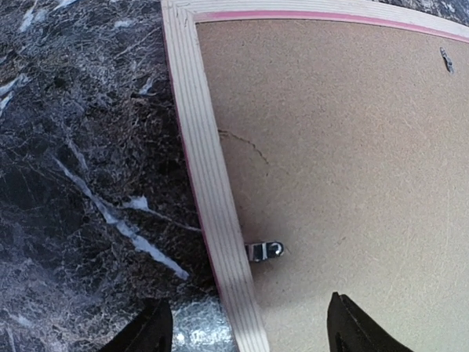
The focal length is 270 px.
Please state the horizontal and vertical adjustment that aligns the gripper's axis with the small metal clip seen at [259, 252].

right by 0.2 in, up by 0.2 in

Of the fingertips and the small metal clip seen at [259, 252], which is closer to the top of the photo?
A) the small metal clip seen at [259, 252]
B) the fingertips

A)

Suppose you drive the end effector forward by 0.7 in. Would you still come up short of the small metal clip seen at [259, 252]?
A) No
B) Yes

B)

